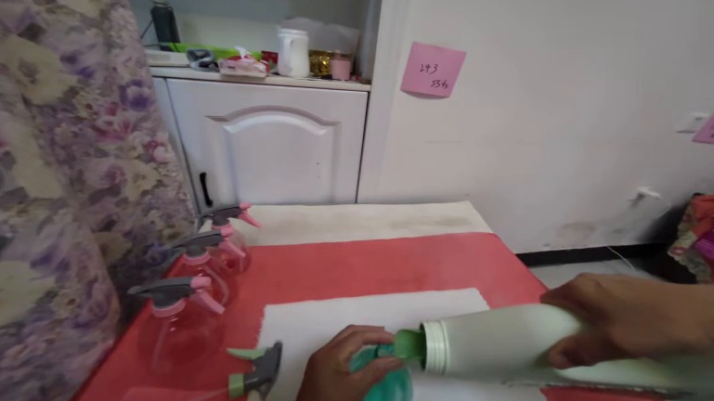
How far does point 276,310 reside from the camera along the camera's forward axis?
20.82 inches

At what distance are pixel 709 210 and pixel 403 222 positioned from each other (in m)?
1.224

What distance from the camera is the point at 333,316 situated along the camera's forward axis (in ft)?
1.649

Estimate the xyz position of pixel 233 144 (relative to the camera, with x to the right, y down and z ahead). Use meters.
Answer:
(-0.291, -0.180, 0.736)

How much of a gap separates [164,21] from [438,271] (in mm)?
1015

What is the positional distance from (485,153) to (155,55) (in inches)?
33.92

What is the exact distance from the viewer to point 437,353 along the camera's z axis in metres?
0.304

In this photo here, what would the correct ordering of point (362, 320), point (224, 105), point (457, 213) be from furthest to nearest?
point (457, 213) → point (224, 105) → point (362, 320)

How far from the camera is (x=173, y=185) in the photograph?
0.650m

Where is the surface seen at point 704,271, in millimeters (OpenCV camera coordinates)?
(1387, 376, 1133)

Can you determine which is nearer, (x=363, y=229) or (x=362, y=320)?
(x=362, y=320)

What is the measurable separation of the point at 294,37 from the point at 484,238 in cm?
77.1

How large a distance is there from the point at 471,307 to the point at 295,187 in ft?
1.821

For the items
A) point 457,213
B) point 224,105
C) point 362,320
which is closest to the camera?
point 362,320

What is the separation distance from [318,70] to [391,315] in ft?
2.518

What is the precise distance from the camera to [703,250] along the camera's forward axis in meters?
1.066

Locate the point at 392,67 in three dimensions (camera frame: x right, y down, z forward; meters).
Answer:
(0.081, -0.398, 0.635)

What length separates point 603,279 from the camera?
0.767 ft

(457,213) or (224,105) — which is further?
(457,213)

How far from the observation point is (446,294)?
22.12 inches

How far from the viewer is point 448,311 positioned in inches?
20.33

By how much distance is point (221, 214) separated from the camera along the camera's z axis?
0.527 metres
